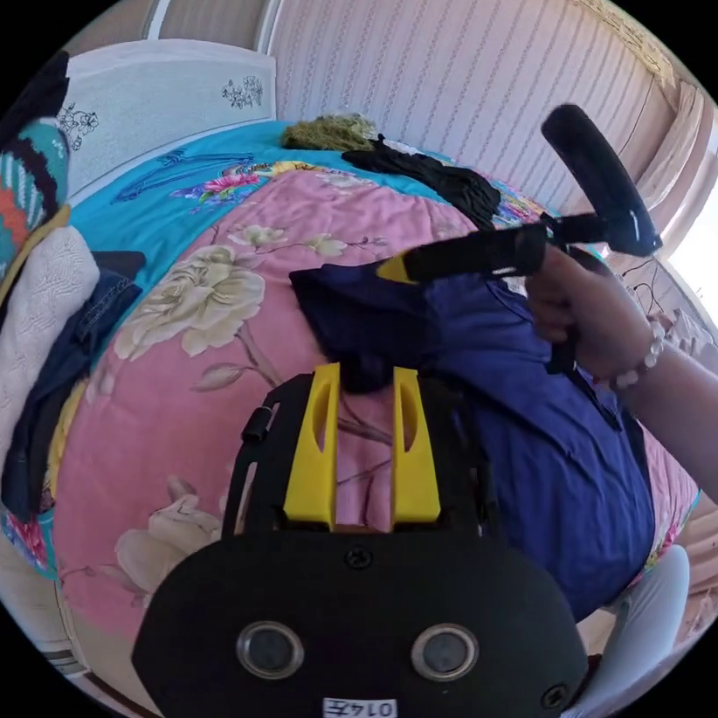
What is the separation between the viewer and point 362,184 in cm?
54.4

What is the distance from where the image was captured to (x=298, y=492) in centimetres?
6.4

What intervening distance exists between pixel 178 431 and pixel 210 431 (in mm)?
29

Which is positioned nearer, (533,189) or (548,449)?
(548,449)

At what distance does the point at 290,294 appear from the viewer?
0.28m

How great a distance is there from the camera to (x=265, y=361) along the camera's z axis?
0.700ft

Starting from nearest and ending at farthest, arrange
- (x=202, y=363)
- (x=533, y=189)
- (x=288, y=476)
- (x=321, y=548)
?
(x=321, y=548) < (x=288, y=476) < (x=202, y=363) < (x=533, y=189)

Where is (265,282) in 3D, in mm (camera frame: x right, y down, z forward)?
(-116, -94, 283)

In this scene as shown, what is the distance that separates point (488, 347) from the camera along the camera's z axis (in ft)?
0.96

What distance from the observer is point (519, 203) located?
1.07 metres

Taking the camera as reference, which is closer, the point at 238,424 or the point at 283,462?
the point at 283,462

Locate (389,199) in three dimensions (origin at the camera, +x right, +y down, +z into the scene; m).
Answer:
(0.068, -0.378, 0.511)

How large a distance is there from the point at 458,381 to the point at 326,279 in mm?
191

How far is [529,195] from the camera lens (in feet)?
4.85

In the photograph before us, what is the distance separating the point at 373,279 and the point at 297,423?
25.5cm

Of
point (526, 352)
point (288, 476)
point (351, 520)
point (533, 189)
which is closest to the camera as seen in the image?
point (288, 476)

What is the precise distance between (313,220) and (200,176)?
46.4 centimetres

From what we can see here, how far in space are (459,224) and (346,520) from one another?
648mm

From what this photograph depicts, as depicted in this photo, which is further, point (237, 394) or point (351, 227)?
point (351, 227)

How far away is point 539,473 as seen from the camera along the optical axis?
0.21 metres

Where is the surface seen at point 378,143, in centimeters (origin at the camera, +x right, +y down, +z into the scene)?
(8.1, -101.3, 89.6)

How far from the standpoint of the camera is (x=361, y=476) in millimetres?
177

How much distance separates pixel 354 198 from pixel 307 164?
30.1cm
